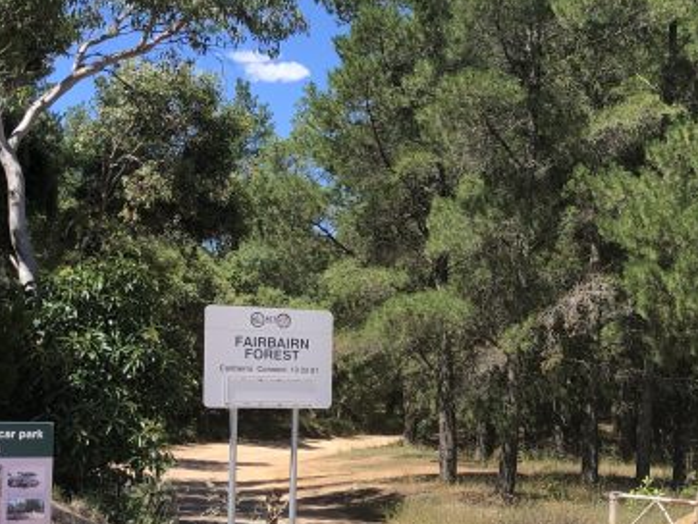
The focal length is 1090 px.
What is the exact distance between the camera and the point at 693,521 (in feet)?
56.4

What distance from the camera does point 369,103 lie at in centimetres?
2951

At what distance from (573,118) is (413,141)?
4983 mm

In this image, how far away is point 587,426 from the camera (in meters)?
33.4

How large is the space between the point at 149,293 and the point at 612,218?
11.7 m

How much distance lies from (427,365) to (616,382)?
18.7ft

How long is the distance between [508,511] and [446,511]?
2.06 m

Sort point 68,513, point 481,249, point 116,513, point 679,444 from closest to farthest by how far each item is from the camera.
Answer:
1. point 68,513
2. point 116,513
3. point 481,249
4. point 679,444

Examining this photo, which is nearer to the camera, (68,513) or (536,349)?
(68,513)

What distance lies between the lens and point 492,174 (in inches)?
1058

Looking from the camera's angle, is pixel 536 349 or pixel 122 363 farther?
pixel 536 349

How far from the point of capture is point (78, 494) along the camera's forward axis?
14.7 m

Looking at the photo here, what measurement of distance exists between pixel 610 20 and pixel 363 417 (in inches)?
1670

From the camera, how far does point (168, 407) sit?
15472 millimetres

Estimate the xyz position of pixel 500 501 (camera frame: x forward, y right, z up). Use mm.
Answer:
(27684, 3901, -6211)

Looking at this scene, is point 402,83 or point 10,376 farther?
point 402,83

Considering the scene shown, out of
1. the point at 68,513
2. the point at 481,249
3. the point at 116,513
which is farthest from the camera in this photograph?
the point at 481,249

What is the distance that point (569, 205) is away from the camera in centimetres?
2678

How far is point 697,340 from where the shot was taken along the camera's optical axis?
2219cm

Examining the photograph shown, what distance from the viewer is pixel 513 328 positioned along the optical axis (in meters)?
25.7

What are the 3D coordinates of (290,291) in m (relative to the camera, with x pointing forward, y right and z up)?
(35.29, -1.82, -0.99)

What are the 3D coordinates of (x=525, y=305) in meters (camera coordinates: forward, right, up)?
(26.47, 4.31, -1.05)

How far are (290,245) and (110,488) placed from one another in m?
20.0
